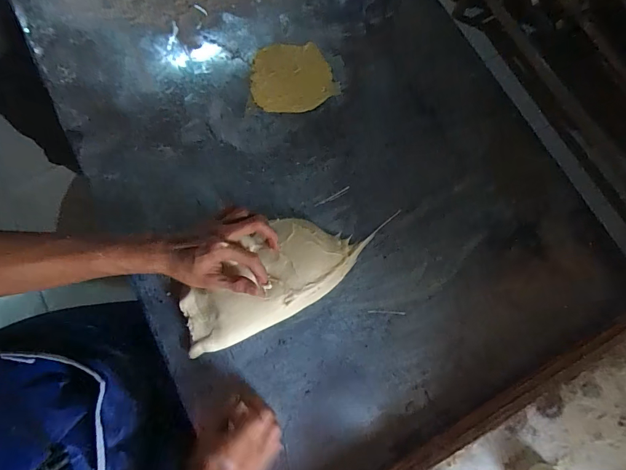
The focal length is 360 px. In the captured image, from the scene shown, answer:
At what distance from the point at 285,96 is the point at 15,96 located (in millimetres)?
713

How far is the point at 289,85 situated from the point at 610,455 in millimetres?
619

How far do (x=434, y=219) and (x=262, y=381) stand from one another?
12.73 inches

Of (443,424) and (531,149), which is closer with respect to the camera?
(443,424)

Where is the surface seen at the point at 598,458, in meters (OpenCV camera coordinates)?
(0.315, 0.246, 0.401)

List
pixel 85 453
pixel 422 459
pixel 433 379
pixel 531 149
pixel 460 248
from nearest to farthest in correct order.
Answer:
pixel 85 453, pixel 422 459, pixel 433 379, pixel 460 248, pixel 531 149

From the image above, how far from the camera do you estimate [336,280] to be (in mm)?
488

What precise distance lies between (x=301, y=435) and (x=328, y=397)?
0.055 metres

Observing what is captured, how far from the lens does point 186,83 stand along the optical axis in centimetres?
56.1

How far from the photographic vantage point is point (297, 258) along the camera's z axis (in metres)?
0.466

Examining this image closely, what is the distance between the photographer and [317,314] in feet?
1.591

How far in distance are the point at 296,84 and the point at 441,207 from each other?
0.288 metres

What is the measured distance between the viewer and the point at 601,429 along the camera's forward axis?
0.408 metres

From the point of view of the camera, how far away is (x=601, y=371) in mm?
423

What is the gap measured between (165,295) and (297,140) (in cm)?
28.7

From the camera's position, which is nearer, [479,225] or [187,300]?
[187,300]

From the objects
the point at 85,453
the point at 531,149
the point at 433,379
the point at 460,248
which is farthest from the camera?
the point at 531,149

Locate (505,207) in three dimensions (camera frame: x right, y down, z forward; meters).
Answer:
(0.284, -0.040, 0.537)

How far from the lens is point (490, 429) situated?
411mm

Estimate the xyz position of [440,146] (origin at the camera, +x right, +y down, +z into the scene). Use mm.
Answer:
(193, -134, 548)

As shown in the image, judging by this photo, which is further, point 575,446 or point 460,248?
point 460,248

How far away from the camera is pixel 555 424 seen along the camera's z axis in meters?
0.409

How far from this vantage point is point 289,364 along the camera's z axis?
47.1 cm
